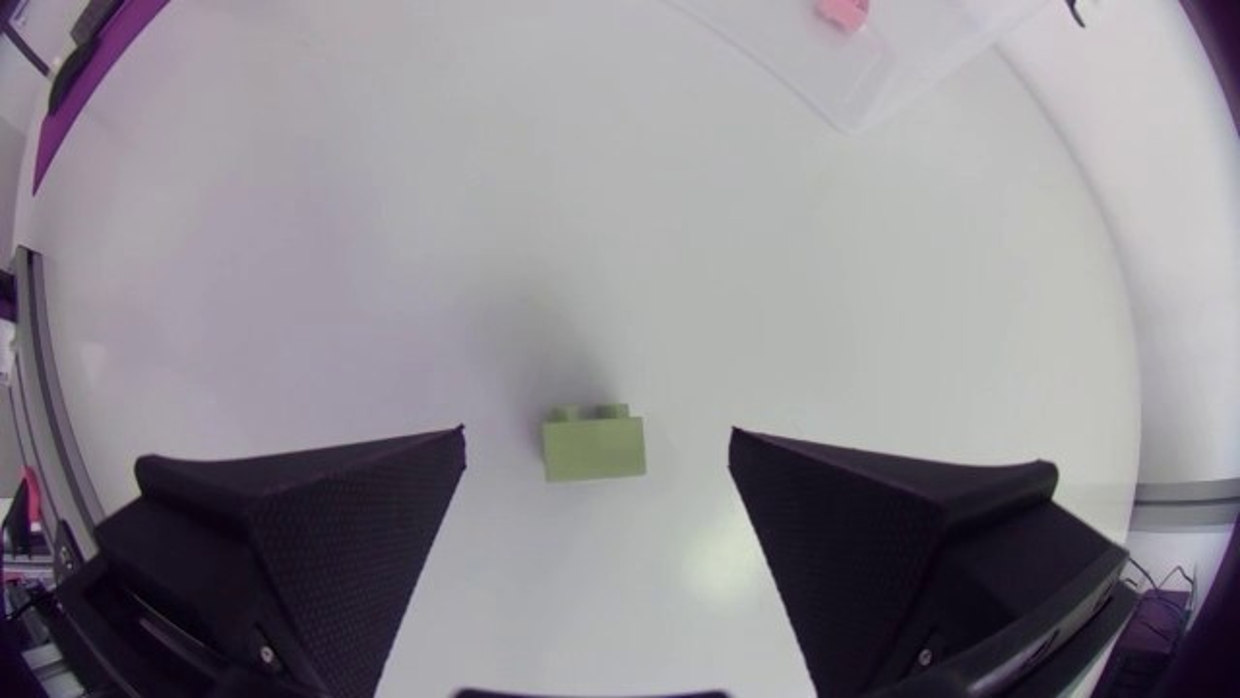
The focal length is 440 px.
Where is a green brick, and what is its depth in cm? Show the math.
Location: (591, 444)
Edge pixels: (543, 444), (642, 440)
Size in pixels = sqrt((642 - 543)^2 + (444 - 440)^2) = 99 px
Actual size ≈ 3.0 cm
Distance from the camera = focal length * actual size / size in pixels = 440 * 3.0 / 99 = 13.3 cm
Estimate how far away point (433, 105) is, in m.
0.179
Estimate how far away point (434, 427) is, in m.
0.156
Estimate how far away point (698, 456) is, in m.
0.165
